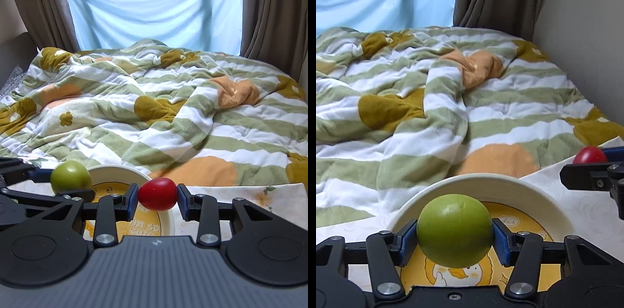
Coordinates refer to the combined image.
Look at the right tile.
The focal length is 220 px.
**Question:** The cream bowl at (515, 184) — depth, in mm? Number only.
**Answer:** 220

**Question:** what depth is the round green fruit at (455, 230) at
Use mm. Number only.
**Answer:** 113

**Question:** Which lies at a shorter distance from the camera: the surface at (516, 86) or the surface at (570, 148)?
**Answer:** surface at (570, 148)

